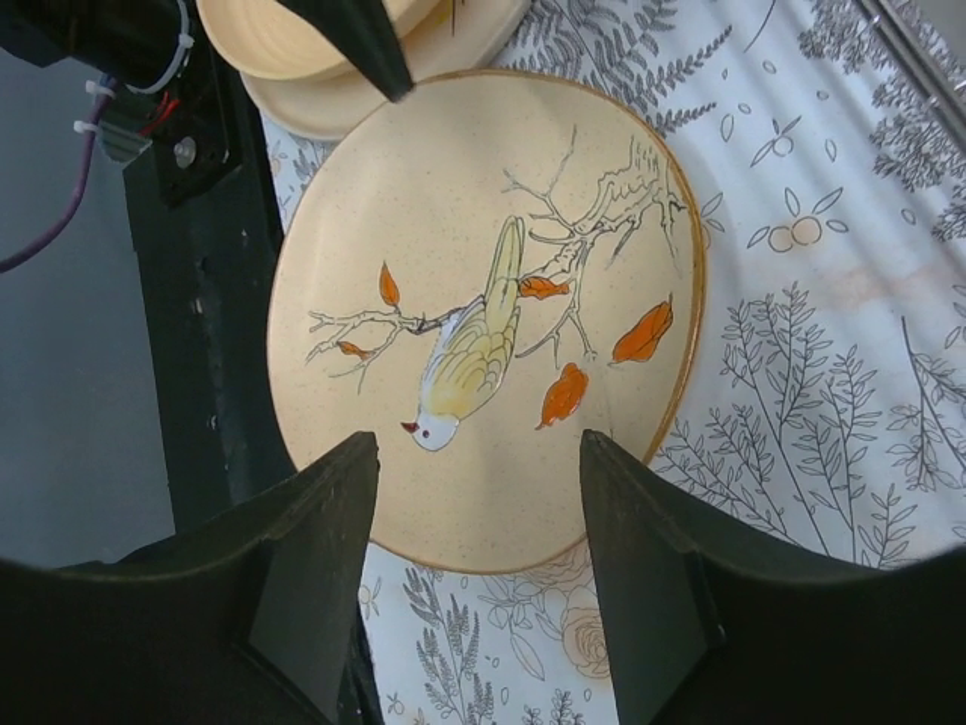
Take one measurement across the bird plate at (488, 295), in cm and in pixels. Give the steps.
True size: about 19.2 cm
Edges: (435, 565), (532, 76)
Size in the image = sqrt((532 - 435)^2 + (565 - 76)^2) = 499 px
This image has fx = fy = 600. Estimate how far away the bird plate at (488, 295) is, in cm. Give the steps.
Distance from the camera = focal length * true size / size in the image = 600 * 19.2 / 499 = 23.1 cm
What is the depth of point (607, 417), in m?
0.21
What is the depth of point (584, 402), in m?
0.22
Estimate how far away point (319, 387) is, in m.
0.28
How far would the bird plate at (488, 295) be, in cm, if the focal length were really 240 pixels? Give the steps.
Distance from the camera = focal length * true size / size in the image = 240 * 19.2 / 499 = 9.2 cm
